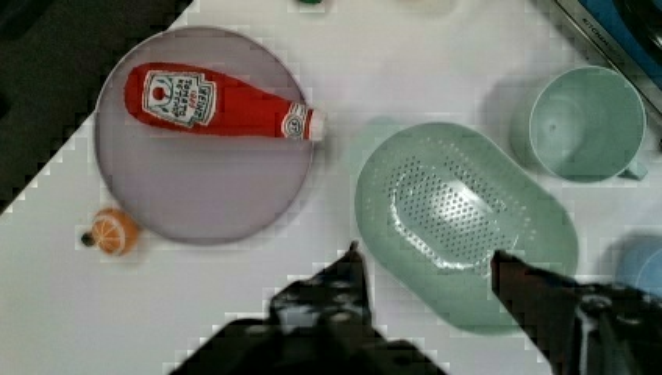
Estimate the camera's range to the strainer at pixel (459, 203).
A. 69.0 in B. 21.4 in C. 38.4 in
B
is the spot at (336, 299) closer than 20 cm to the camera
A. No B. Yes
B
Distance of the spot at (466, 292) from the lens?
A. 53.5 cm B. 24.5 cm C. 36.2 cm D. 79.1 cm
A
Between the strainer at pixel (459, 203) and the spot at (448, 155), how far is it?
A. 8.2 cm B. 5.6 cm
B
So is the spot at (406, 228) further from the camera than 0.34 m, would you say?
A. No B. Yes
B
